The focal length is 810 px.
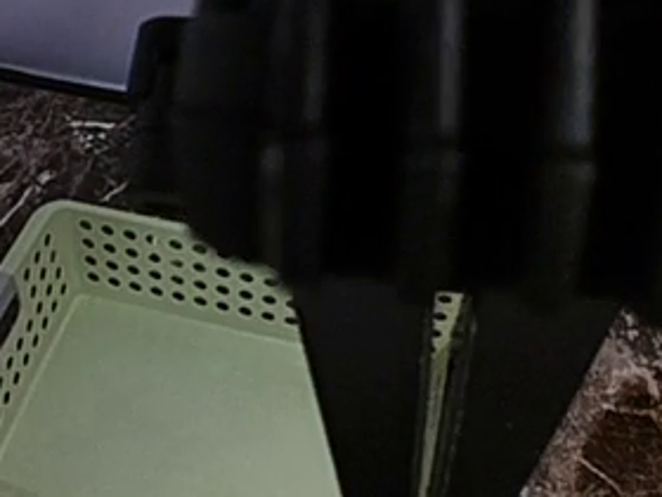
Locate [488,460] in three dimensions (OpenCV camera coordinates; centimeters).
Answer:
(2.2, 2.9, 10.7)

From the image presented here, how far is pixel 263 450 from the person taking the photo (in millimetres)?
469

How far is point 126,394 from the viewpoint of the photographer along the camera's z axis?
48.6cm

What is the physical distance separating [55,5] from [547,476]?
0.585 meters

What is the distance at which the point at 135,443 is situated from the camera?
1.520 feet

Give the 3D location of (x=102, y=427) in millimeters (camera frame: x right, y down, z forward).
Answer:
(-135, 109, 468)

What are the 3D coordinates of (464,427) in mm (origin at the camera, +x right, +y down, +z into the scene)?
(18, 24, 107)

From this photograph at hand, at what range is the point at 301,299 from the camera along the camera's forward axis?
0.354ft

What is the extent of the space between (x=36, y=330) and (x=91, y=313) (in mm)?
50

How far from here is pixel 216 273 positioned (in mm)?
496

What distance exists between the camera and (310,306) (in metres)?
0.108

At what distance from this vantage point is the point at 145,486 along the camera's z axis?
44.5 centimetres

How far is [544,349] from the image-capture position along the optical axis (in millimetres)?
104

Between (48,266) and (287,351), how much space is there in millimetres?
160

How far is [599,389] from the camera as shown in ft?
1.712
